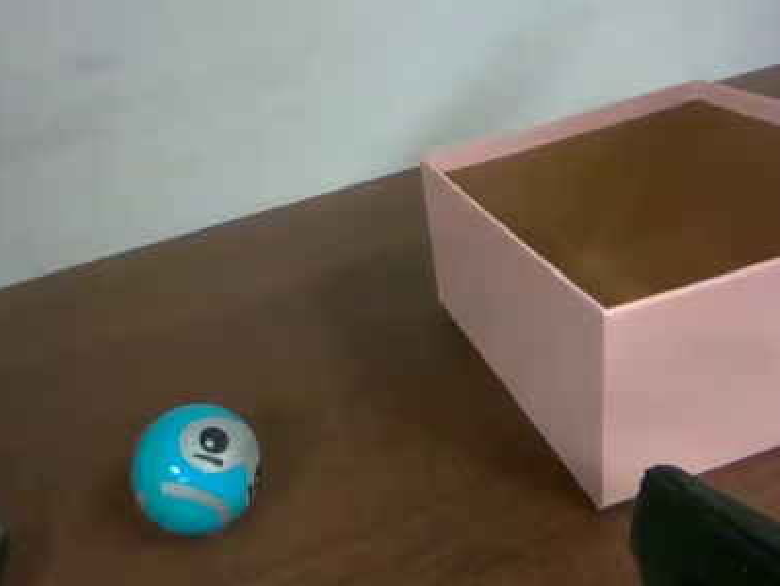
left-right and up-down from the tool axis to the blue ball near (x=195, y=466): 5 centimetres left, then 13 centimetres down
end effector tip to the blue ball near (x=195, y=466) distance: 20 centimetres
